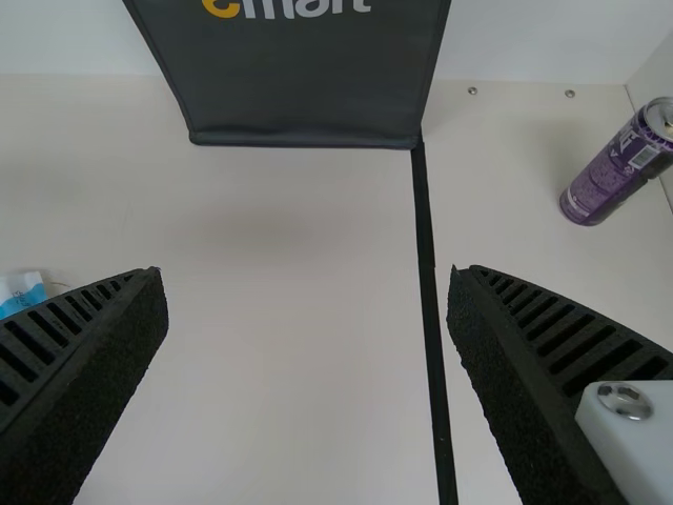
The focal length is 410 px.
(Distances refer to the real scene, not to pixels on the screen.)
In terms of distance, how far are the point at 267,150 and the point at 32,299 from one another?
315 millimetres

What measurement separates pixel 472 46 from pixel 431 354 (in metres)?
0.410

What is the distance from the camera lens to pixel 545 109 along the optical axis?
22.74 inches

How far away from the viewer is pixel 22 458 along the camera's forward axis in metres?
0.061

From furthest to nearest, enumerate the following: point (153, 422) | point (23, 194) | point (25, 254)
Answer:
1. point (23, 194)
2. point (25, 254)
3. point (153, 422)

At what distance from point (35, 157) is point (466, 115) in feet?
1.880

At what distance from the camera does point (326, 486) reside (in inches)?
14.78

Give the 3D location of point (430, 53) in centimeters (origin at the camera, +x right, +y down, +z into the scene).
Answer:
(9.4, -20.1, 41.5)

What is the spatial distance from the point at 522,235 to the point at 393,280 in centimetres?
16.8

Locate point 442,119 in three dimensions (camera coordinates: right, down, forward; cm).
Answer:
(14.4, -18.2, 56.6)

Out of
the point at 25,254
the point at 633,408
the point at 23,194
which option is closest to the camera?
the point at 633,408

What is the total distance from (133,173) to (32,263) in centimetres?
15.3

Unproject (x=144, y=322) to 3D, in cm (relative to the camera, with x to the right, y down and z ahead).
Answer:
(-4.7, 1.7, 10.0)

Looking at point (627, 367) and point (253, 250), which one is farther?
point (253, 250)

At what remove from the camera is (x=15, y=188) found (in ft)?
1.657

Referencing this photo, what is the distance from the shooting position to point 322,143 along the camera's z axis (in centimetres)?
53.3

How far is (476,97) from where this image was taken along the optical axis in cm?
58.5

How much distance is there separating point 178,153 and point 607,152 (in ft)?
1.628

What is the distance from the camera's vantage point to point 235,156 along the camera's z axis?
0.532 m

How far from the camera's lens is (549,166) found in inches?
21.08

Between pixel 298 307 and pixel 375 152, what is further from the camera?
pixel 375 152

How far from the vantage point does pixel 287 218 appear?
0.494 m
